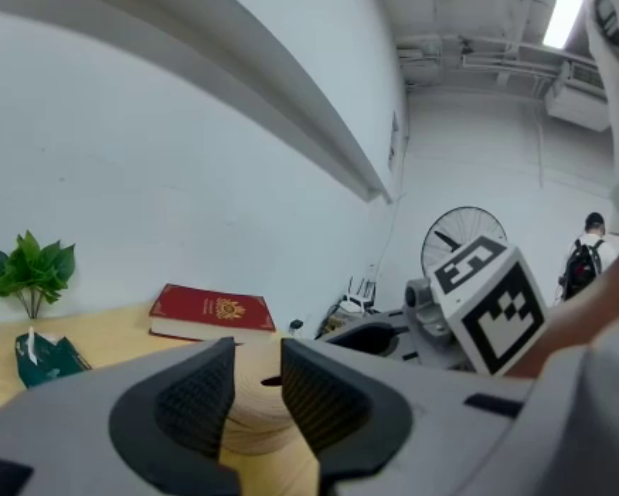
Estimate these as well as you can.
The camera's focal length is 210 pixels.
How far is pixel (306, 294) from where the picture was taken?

1384 mm.

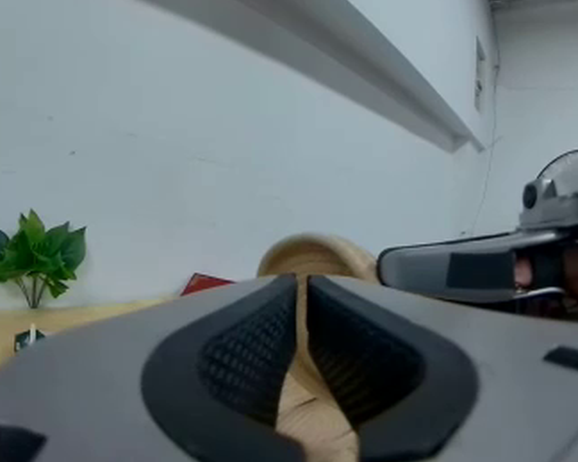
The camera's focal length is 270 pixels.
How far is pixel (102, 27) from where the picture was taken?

327 mm.

